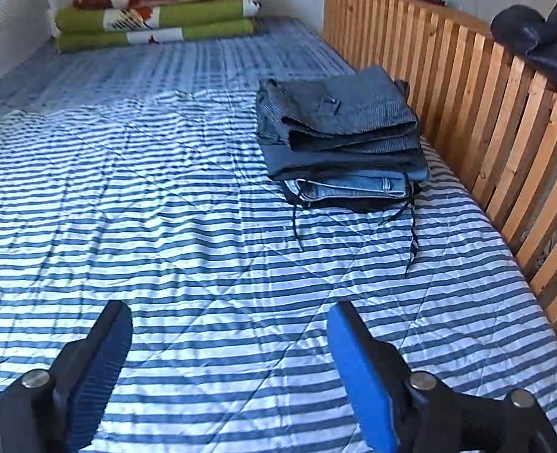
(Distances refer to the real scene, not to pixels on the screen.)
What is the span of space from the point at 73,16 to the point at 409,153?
1492 millimetres

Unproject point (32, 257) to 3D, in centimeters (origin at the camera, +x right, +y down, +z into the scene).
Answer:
(-36.8, 5.1, 46.3)

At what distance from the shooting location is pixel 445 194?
0.621 meters

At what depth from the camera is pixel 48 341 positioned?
1.206 ft

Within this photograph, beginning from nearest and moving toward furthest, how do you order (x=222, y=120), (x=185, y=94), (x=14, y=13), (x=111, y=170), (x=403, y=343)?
(x=403, y=343) < (x=111, y=170) < (x=222, y=120) < (x=185, y=94) < (x=14, y=13)

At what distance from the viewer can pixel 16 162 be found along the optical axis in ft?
2.133

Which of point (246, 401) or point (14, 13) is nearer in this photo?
point (246, 401)

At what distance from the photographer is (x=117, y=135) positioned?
727 mm

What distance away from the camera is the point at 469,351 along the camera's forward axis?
395 millimetres

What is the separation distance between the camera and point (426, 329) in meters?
0.421

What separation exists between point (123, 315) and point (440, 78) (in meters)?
0.809

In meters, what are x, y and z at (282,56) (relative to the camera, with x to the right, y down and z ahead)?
(0.027, -0.599, 1.206)

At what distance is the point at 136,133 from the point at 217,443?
0.644 metres

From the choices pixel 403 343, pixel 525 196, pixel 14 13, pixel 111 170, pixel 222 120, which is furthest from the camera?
pixel 14 13

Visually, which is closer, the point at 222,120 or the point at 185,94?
the point at 222,120

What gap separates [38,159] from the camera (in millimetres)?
658

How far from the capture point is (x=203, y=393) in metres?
0.352

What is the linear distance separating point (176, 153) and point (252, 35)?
1052mm

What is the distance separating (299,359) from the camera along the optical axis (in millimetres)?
389

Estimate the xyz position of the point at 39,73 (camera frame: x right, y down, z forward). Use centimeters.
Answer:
(-94.0, -61.7, 115.0)

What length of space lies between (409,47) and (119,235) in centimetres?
80.1

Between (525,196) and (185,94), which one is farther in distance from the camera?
(185,94)

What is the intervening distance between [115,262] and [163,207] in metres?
0.126
